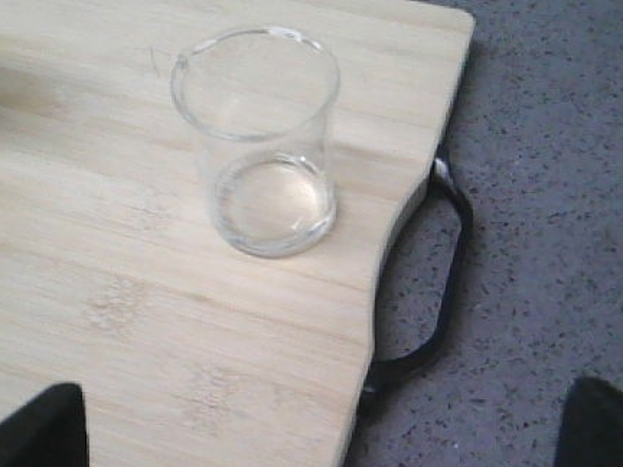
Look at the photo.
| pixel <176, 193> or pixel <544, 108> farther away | pixel <544, 108> |
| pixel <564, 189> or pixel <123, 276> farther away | pixel <564, 189> |
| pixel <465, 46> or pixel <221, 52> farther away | pixel <465, 46> |
